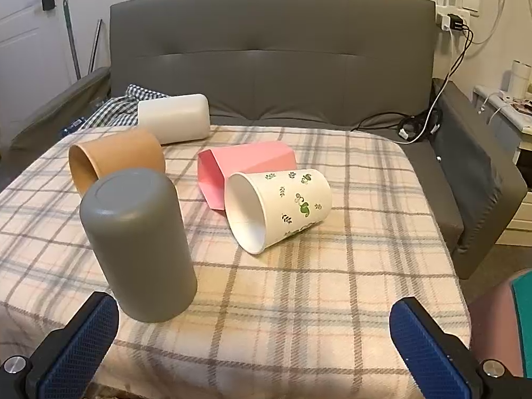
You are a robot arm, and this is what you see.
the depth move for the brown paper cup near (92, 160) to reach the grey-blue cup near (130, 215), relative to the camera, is closer
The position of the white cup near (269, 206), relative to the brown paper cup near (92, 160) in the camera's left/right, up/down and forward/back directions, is 171 mm to the right, 44 mm down and 34 mm back.
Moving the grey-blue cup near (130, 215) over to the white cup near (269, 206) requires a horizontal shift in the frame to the right.
